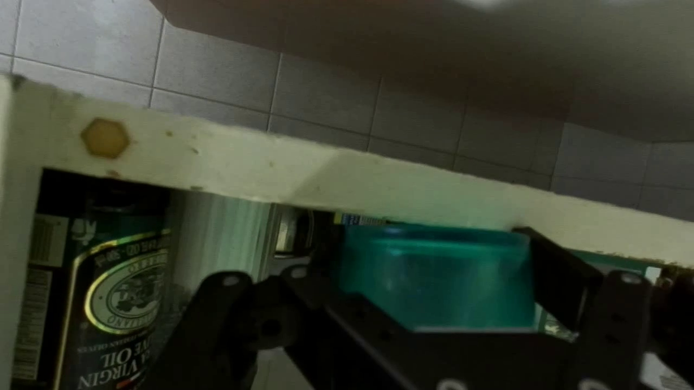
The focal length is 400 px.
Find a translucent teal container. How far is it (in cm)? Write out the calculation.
Pixel: (444, 277)
Edge pixels: (337, 277), (532, 277)
Span in pixels = 532 - 337 = 195 px
Real span: about 7.2 cm
Distance = focal length * real span / span in pixels = 400 * 7.2 / 195 = 14.8 cm
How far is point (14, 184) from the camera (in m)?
0.093
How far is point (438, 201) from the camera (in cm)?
14.3
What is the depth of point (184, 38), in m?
0.361
